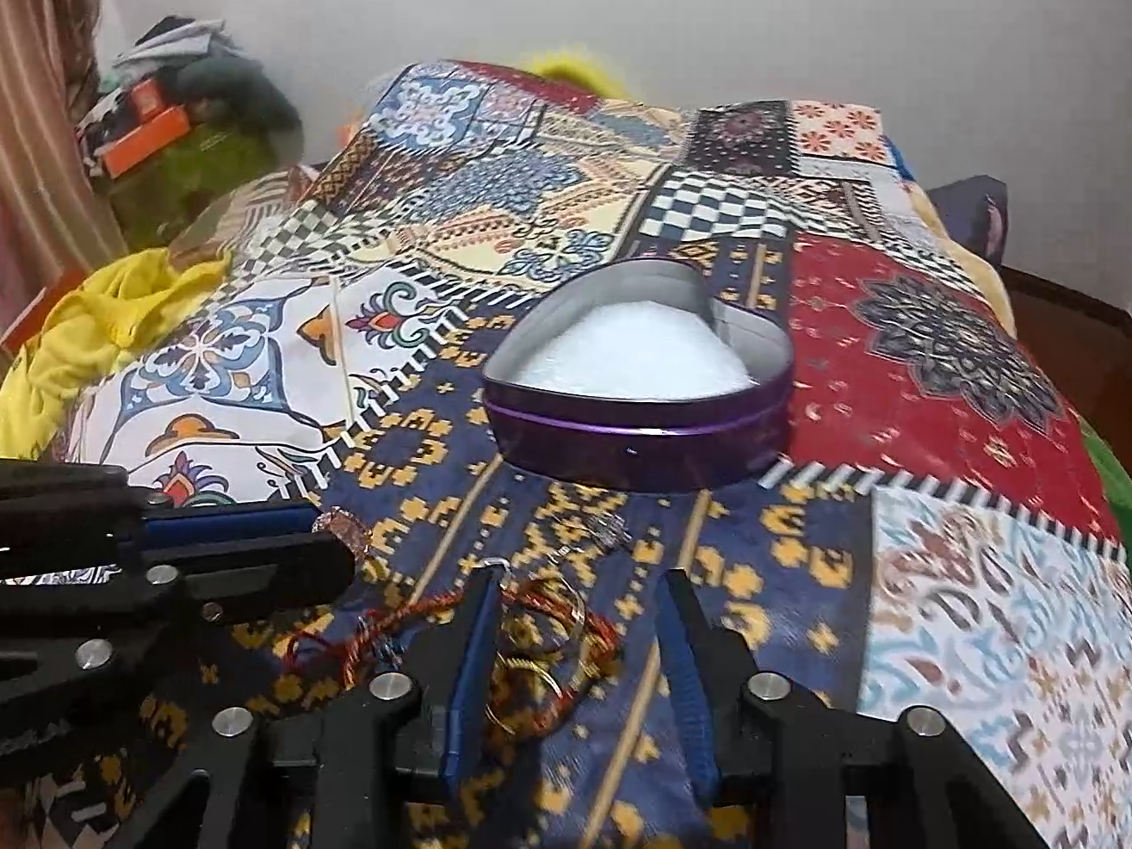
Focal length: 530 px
The picture puts the purple heart-shaped jewelry box at pixel (x=609, y=443) at a depth of 15.5 centimeters.
When the patchwork bedspread at pixel (x=939, y=552) and the yellow cloth at pixel (x=136, y=299) are compared by distance to the camera, the closer is the patchwork bedspread.
The purple heart-shaped jewelry box at pixel (x=609, y=443) is approximately 9.6 centimeters in width.
